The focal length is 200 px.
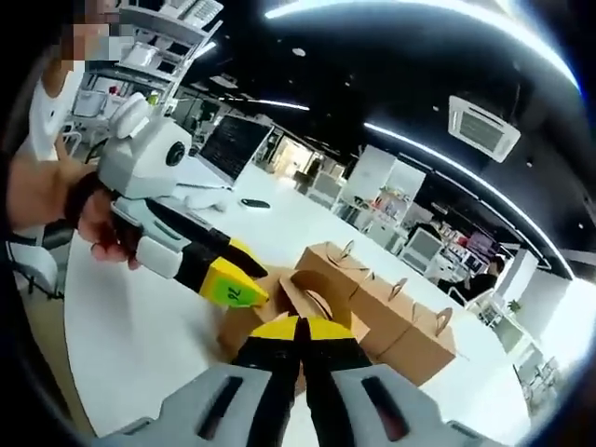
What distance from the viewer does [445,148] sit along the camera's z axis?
2.62 meters

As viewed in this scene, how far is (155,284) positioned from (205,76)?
624.9cm

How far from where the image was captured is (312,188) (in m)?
2.83

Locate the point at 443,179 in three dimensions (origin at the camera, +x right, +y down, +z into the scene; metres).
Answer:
(3.752, -1.200, 4.104)

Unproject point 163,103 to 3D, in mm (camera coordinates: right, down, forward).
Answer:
(-1306, -1143, 1243)

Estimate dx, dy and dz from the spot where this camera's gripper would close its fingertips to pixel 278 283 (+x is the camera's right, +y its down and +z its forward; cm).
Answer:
(-3.3, 0.0, 5.0)

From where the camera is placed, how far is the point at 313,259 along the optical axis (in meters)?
0.28

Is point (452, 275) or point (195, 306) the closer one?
point (195, 306)

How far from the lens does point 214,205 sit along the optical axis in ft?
1.47

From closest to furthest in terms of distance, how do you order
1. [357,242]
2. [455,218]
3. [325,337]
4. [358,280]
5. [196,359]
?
[325,337], [196,359], [358,280], [357,242], [455,218]

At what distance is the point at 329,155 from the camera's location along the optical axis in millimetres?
5001

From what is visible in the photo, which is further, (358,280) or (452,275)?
(452,275)

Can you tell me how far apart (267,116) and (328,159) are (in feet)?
6.79

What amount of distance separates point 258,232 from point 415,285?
0.65 m

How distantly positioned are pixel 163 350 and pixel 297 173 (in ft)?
17.04

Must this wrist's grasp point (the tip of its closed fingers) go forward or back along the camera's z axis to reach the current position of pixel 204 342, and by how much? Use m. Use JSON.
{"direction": "forward", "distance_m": 0.027}

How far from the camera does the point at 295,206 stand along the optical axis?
2.951ft

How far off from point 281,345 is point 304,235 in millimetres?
530

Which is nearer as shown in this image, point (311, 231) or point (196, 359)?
point (196, 359)

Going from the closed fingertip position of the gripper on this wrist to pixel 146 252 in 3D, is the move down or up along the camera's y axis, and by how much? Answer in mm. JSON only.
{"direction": "up", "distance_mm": 37}

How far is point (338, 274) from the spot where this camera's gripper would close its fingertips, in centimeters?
14.6

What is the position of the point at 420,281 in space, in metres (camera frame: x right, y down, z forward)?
(0.551, 0.265, 0.766)

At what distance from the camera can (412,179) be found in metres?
3.54

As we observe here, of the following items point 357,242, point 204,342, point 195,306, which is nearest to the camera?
point 204,342

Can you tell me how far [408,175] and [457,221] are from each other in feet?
8.08

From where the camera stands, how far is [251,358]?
2.48 inches

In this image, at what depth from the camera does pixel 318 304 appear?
5.79 inches
